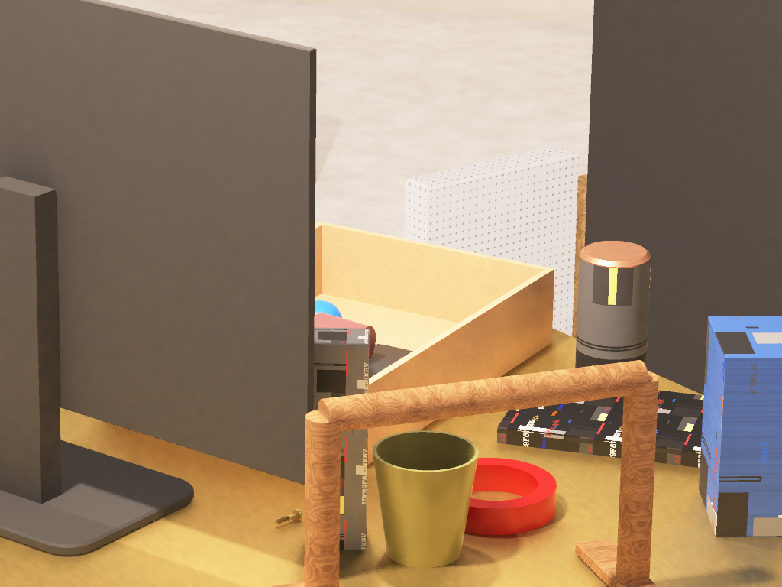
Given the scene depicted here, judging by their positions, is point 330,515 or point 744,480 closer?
point 330,515

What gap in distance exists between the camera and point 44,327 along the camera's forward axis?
268.5 centimetres

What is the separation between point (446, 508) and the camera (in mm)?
2628

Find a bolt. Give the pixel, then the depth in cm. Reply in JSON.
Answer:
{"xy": [295, 515], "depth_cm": 272.9}

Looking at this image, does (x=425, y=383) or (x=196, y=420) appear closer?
(x=196, y=420)

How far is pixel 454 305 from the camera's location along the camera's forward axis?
3170 millimetres

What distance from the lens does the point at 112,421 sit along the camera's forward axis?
106.02 inches

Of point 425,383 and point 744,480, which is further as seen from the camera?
point 425,383

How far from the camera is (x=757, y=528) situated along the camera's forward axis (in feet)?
8.905

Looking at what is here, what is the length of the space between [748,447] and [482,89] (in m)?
3.463

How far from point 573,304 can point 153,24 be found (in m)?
2.353

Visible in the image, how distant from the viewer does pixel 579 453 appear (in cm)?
287.9

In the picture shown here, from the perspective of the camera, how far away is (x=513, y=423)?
2.901 m

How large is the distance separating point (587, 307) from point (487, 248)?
166.2cm

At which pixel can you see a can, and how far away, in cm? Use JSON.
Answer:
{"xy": [612, 303], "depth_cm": 300.1}

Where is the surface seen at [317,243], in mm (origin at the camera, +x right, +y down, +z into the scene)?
(-72, -49, 3218)

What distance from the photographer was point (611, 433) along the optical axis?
2.883m

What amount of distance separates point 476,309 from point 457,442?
49.4 centimetres

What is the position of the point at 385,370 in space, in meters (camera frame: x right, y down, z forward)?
(-0.005, 0.067, 2.854)
